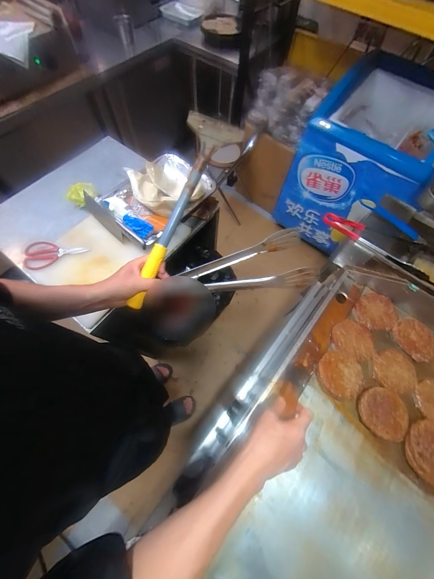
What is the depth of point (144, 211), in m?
0.682
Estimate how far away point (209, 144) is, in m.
0.384
